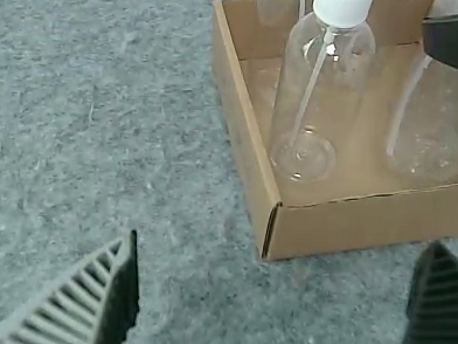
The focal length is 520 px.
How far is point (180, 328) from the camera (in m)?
0.275
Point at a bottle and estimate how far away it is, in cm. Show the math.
Location: (331, 47)
Endpoints: (290, 34), (371, 56)
Span in the image = √((371 - 290)² + (56 - 34)²) = 84 px
Physical span ≈ 4.2 cm
Depth = focal length · physical span / span in the image = 520 · 4.2 / 84 = 26.0 cm
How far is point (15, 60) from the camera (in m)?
0.418
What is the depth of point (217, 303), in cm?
28.3
